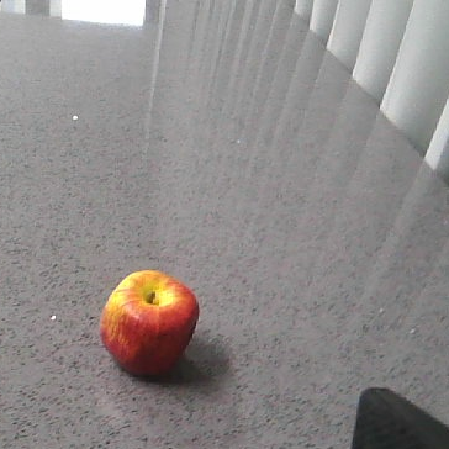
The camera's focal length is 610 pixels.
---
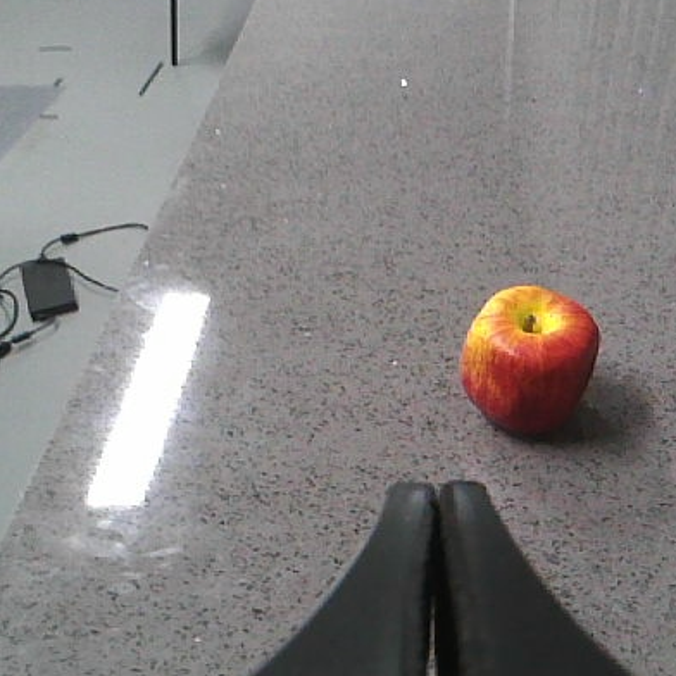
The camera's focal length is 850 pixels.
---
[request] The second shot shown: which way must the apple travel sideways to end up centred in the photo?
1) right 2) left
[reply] 2)
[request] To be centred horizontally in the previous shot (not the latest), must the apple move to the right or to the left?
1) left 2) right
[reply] 2)
